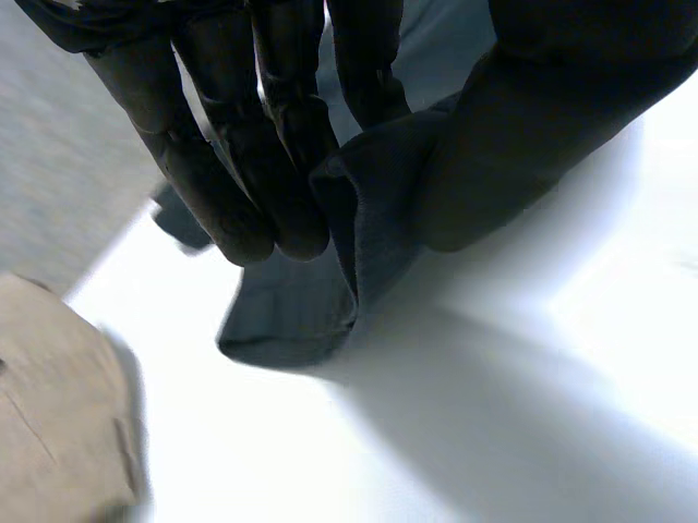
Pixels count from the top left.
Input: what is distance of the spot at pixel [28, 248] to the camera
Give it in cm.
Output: 58 cm
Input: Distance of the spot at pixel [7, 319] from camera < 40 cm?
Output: yes
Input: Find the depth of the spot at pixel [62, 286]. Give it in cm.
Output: 61 cm
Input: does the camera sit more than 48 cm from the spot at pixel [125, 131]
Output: yes
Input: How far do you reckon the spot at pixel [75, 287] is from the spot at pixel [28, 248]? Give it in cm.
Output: 8 cm
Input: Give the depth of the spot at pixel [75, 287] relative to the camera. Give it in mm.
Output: 616 mm
